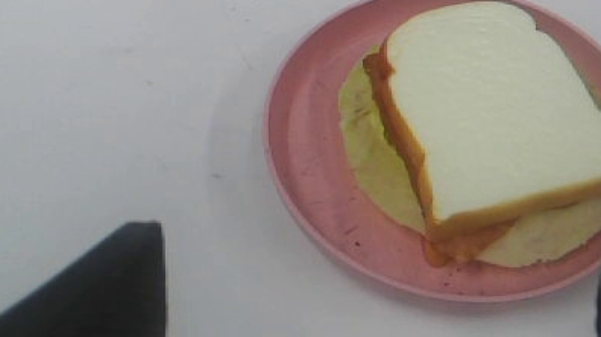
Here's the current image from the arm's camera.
> The sandwich should sit in the middle of the final image. Adding canvas is not allowed, only trimming: which side, left or right?
a. right b. left
b
> For someone behind the camera facing the same way, is the sandwich on their right-hand side?
a. yes b. no
a
